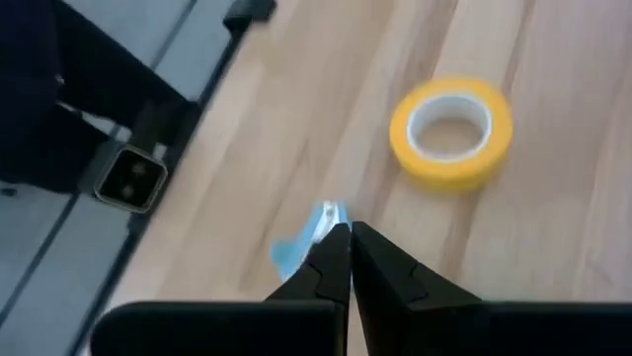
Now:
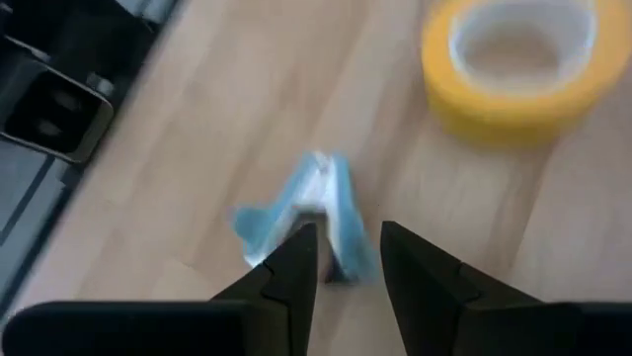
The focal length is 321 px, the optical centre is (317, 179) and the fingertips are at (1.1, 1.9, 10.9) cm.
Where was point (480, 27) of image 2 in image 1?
[427, 118]
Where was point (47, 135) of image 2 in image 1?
[126, 195]
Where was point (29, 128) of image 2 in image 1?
[116, 191]
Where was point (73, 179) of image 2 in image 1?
[138, 225]
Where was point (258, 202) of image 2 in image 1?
[286, 237]
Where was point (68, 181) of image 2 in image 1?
[133, 227]
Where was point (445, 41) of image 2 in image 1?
[405, 128]
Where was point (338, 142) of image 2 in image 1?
[339, 194]
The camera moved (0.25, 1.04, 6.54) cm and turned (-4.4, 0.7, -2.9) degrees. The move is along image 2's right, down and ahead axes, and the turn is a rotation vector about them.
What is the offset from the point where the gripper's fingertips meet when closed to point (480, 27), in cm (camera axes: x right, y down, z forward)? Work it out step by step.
Match in image 1: (427, 118)
Lens distortion: small
Without the rotation = (427, 118) rotated by (4.4, -0.7, 2.9) degrees = (428, 98)
Disparity in y = 98 - 27 = 71 px
Pixels from centre = 98 - 179 = -81 px
Depth = (focal length · move down - pixels from centre · move ahead) / disparity = (321 · 1.04 - (-81) · 6.54) / 71 = (333.84 - (-529.74)) / 71 = 863.58 / 71 = 12.2 cm
Right of the camera ≈ 6.3 cm
Down from the camera ≈ -5.9 cm
From the fingertips = (right, down, depth) - fingertips = (6.3, -5.9, 12.2) - (1.1, 1.9, 10.9) = (5.2, -7.8, 1.3) cm
If I closed now, would that point be between the fingertips? no
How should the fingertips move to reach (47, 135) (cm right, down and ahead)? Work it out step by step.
Match in image 1: (126, 195)
Lens distortion: small
Without the rotation = (126, 195) rotated by (4.4, -0.7, 2.9) degrees = (121, 161)
Disparity in x = 121 - 47 = 74 px
Pixels from centre = 121 - 317 = -196 px
Depth = (focal length · move right - pixels from centre · move ahead) / disparity = (321 · 0.25 - (-196) · 6.54) / 74 = (80.25 - (-1281.84)) / 74 = 1362.09 / 74 = 18.4 cm
Right of the camera = (x - centre x) · depth / focal length = (47 - 317) · 18.4 / 321 = -15.5 cm
Down from the camera = (y - centre y) · depth / focal length = (135 - 179) · 18.4 / 321 = -2.5 cm
From the fingertips = (right, down, depth) - fingertips = (-15.5, -2.5, 18.4) - (1.1, 1.9, 10.9) = (-16.6, -4.4, 7.5) cm
If I closed now, would that point be between the fingertips? no
